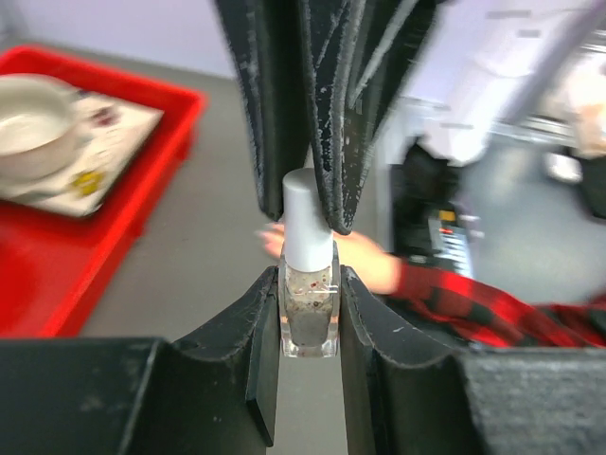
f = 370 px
**Question:** By what amount is the pale bowl at (28, 129) deeper than the white cap at (308, 223), in inches?
**Answer:** about 15.2 inches

**Question:** Quick check: how far is the small bottle at (308, 318) from the spot at pixel (277, 132), in inches?
**Answer:** about 2.3 inches

**Question:** Tell me the distance from the viewpoint to the small bottle at (308, 318). I need it in inches.
**Answer:** about 4.7 inches

**Question:** I need the actual distance from the pale bowl at (28, 129) to the white cap at (308, 223), not the on-screen one. I need it in inches.
**Answer:** about 21.9 inches

**Question:** So which is further, the spot at pixel (155, 58) or the spot at pixel (277, 132)?
**Answer:** the spot at pixel (155, 58)

**Question:** What's the z-distance of the spot at pixel (509, 279) from the camera, in inches?
**Answer:** about 21.1 inches

**Question:** The spot at pixel (571, 74): more than 40 inches from the lens or not? Answer yes or no.
**Answer:** no

